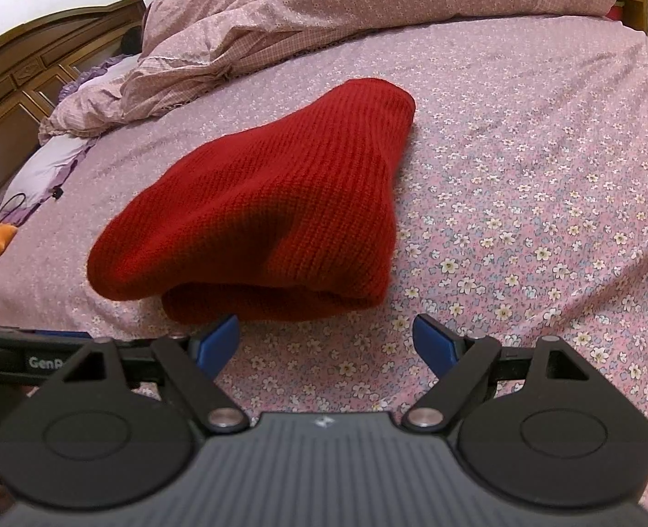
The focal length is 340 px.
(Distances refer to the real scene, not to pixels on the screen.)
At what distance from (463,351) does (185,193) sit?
20.3 cm

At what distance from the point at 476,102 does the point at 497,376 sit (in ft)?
1.196

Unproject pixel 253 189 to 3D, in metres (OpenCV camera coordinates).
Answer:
(-0.038, -0.040, 0.182)

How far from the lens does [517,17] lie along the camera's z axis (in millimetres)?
529

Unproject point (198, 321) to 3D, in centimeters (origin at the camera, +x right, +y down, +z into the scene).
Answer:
(-9.4, 4.4, 24.4)

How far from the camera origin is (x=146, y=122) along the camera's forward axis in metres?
0.744

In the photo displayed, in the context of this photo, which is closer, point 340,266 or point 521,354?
point 521,354

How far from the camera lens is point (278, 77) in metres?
0.607

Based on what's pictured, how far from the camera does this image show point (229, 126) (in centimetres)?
51.2

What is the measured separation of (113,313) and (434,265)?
0.309 metres

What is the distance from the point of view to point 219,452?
0.162ft

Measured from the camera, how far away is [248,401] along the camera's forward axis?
0.753ft

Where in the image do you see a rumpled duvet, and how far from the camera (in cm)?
(367, 8), 58.3 cm

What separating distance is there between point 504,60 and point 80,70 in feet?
5.735

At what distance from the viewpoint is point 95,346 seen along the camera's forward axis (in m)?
0.077

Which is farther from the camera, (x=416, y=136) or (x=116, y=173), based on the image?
(x=116, y=173)

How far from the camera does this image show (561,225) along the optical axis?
0.211m

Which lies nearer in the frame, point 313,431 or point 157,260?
point 313,431
